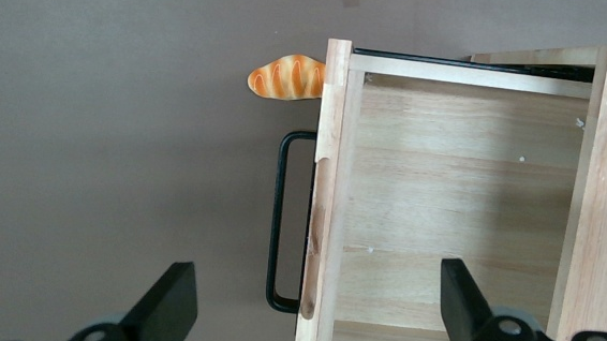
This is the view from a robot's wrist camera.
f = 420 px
Input: Say how far the tool tip is from the handle located at (x=282, y=304). In cm, please. Digits only.
Output: 25.4
